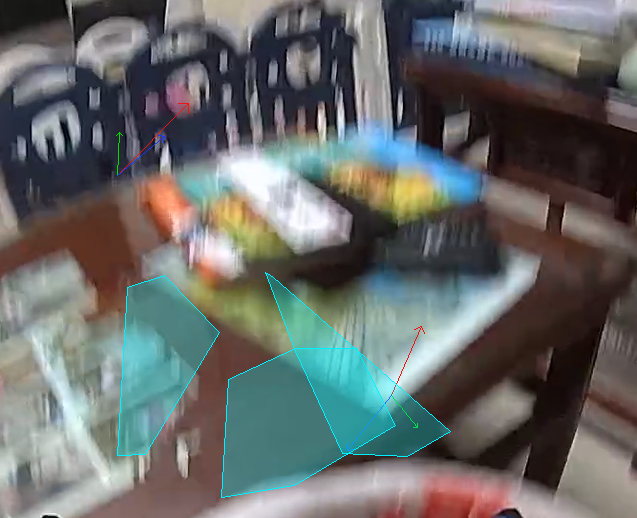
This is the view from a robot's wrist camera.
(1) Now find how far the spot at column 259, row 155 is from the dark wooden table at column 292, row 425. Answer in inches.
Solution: 14.5 inches or so.
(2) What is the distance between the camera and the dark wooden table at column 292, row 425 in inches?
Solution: 13.4 inches, roughly.
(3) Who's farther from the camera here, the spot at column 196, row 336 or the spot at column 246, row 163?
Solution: the spot at column 246, row 163
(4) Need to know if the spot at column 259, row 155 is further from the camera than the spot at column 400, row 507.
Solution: Yes.
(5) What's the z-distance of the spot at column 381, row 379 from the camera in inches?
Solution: Depth: 14.6 inches.
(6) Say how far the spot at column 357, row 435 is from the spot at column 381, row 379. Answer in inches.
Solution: Close to 2.0 inches.
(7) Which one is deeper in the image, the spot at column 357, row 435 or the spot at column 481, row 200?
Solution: The more distant is the spot at column 481, row 200.
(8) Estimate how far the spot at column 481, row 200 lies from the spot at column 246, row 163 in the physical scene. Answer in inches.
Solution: 9.4 inches
